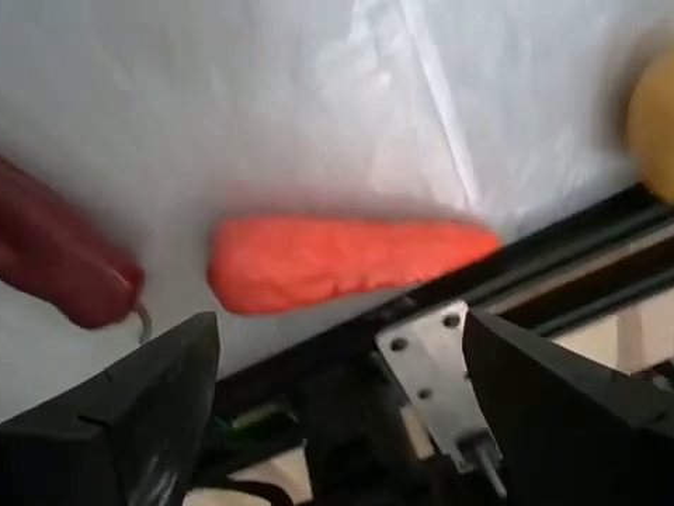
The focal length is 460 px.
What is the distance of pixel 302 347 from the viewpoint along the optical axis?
0.797 ft

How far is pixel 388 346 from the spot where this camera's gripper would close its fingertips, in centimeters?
14.2

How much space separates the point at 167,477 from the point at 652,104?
21.3 centimetres

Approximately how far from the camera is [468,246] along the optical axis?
221mm

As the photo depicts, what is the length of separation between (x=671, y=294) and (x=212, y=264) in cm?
29.5

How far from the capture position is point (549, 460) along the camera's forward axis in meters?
0.079

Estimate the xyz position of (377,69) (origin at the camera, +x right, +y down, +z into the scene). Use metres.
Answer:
(0.015, -0.070, 0.177)

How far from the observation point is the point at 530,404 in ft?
0.276

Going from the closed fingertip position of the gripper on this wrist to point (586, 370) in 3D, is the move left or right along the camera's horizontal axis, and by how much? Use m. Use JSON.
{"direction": "right", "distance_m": 0.039}

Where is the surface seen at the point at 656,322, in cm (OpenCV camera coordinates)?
(21.7, 4.8, 32.8)

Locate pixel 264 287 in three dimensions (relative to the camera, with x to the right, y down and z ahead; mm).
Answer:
(-30, 14, 184)

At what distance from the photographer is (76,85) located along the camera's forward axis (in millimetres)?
155

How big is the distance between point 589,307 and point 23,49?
0.977ft

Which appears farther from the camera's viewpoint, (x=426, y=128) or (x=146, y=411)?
(x=426, y=128)

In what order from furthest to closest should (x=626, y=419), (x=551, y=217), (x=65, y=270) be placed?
1. (x=551, y=217)
2. (x=65, y=270)
3. (x=626, y=419)

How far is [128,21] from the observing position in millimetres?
147

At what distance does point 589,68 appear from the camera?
19.7 centimetres

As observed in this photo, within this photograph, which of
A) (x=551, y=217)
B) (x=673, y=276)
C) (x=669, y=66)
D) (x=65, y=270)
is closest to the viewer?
(x=65, y=270)

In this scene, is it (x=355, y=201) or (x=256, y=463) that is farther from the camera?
(x=256, y=463)

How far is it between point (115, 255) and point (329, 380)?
11.5 centimetres

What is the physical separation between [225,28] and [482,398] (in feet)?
0.461

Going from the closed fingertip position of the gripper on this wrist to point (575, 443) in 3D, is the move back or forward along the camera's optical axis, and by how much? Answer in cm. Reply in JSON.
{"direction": "back", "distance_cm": 3.7}

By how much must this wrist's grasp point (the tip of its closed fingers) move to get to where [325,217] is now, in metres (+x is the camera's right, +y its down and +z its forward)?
(-0.008, -0.036, 0.101)

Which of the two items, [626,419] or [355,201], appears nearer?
[626,419]

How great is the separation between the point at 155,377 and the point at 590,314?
10.65 inches

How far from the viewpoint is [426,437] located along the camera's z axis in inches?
12.47

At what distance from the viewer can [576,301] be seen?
0.272m
